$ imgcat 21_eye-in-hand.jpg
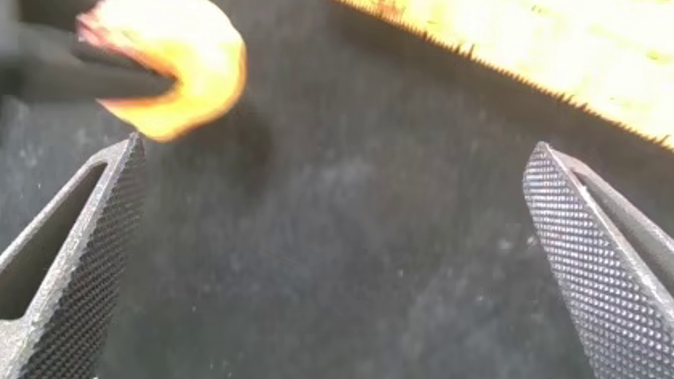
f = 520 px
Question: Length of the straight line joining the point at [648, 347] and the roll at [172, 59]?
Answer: roughly 21.5 cm

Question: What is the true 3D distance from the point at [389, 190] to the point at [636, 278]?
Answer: roughly 19.7 cm

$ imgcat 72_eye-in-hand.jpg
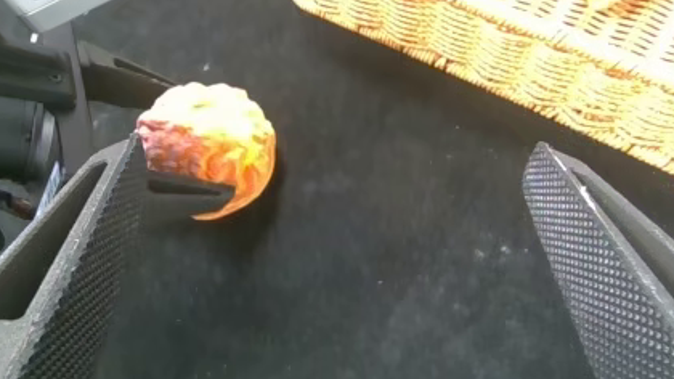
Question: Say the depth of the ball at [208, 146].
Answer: roughly 26.1 cm

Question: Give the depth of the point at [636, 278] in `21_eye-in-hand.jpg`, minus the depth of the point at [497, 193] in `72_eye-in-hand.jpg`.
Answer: -19.5 cm

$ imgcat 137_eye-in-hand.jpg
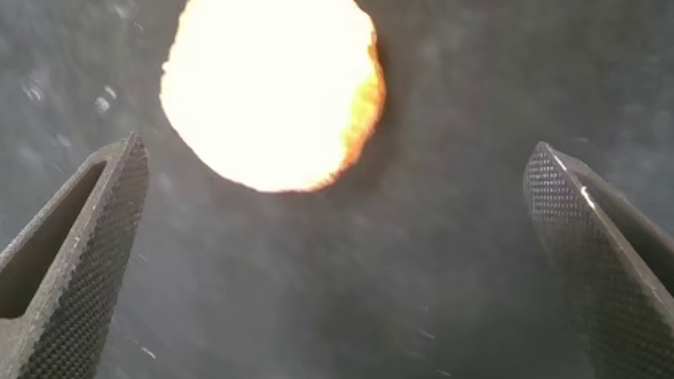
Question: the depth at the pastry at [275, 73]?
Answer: roughly 15.8 cm

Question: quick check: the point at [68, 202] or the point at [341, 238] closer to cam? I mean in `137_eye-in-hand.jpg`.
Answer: the point at [68, 202]

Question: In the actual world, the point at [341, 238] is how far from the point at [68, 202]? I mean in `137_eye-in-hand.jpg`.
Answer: roughly 13.3 cm

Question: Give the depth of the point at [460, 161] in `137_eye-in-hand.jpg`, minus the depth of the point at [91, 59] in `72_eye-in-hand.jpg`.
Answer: -6.0 cm

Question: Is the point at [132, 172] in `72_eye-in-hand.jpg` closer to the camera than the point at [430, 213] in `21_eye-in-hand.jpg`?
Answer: yes

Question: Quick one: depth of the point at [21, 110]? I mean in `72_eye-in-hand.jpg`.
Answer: roughly 19.6 cm

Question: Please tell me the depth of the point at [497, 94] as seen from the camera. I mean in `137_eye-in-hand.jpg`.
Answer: roughly 20.4 cm

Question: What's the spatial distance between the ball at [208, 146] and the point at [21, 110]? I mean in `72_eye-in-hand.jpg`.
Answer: roughly 8.8 cm

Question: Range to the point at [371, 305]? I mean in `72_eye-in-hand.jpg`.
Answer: roughly 27.3 cm

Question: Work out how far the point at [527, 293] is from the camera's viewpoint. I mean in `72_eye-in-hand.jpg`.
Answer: roughly 26.8 cm

